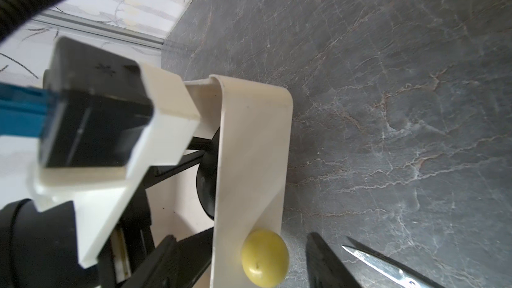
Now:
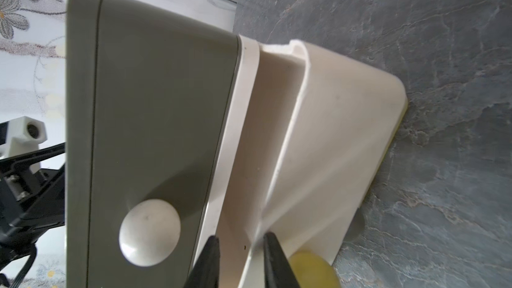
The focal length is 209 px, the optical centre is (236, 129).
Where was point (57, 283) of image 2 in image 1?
out of view
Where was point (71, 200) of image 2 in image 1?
moved
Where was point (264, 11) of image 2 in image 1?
[179, 56]
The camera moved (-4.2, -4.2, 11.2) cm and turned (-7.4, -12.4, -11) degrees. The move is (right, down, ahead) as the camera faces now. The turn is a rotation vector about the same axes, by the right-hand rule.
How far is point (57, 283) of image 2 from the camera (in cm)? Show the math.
Match in image 1: out of view, so can't triangulate
Depth ≈ 54.5 cm
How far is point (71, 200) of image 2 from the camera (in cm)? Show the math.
Match in image 1: it moved, so can't triangulate
Depth ≈ 9.4 cm
